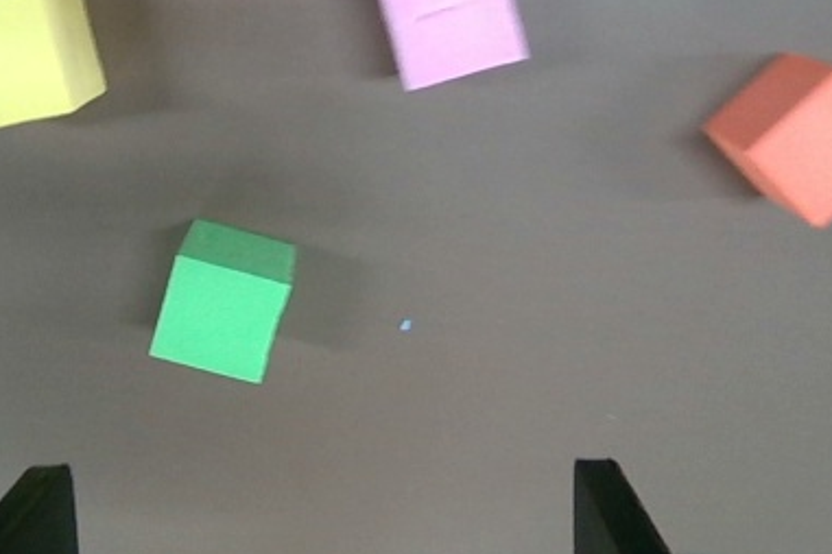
Question: Does the width of the green foam cube exceed 100 mm?
Answer: No.

Question: What is the depth value of the green foam cube (mm)? Leave out the unit.
Answer: 435

